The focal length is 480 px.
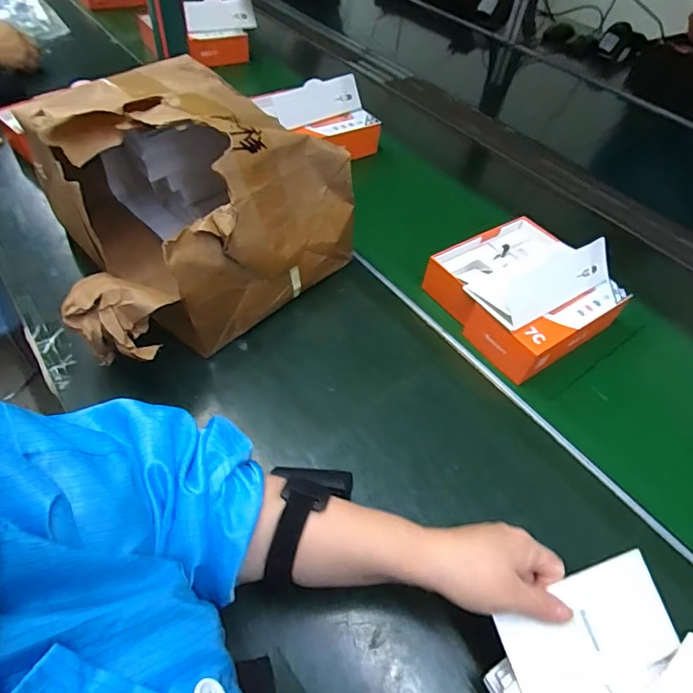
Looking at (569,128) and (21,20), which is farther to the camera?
(569,128)

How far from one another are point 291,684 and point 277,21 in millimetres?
1331

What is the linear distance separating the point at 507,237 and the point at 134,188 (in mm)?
549

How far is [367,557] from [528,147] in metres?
0.86

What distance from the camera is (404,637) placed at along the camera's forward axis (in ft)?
1.27

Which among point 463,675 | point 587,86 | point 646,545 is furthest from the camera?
point 587,86

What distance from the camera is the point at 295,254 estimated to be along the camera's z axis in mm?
555

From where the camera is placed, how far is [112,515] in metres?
0.26

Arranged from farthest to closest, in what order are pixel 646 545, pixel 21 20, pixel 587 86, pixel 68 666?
pixel 587 86, pixel 21 20, pixel 646 545, pixel 68 666

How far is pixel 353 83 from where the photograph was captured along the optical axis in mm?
785

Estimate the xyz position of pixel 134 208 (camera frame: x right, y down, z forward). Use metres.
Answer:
(-0.320, -0.209, 0.720)

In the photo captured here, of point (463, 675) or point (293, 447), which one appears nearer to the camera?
point (463, 675)

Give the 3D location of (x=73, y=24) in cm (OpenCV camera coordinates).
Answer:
(-58.2, -68.4, 101.6)

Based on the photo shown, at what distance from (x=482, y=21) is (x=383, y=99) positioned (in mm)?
681

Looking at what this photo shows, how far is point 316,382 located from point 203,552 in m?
0.25

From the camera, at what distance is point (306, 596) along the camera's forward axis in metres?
0.40

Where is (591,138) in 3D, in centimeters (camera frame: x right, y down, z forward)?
(68.2, -57.8, 133.4)

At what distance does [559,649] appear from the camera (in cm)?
33.0

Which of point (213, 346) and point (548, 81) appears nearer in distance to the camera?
point (213, 346)

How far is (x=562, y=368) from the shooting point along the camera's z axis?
22.04 inches

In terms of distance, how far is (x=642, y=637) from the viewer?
33.6cm

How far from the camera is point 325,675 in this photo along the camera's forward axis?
1.204 ft

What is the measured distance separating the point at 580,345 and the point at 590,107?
104.2cm
